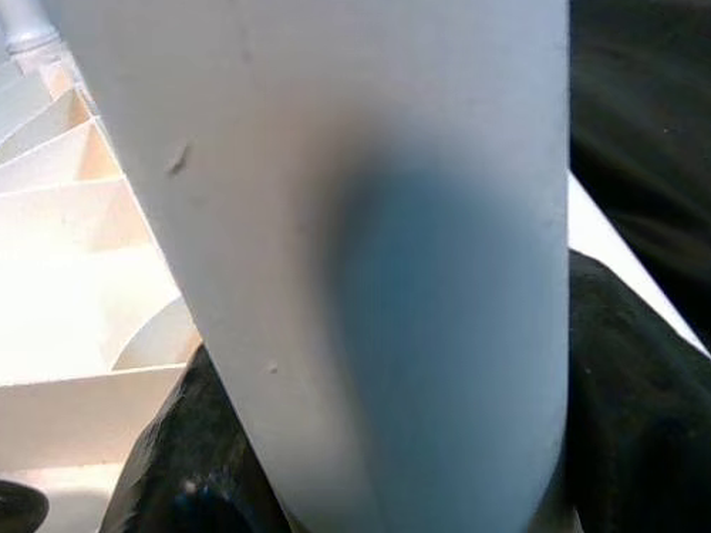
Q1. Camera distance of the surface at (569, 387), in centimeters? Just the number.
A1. 6.4

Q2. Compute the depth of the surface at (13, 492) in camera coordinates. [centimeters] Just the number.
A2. 14.0

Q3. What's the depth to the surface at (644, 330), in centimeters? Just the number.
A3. 6.4

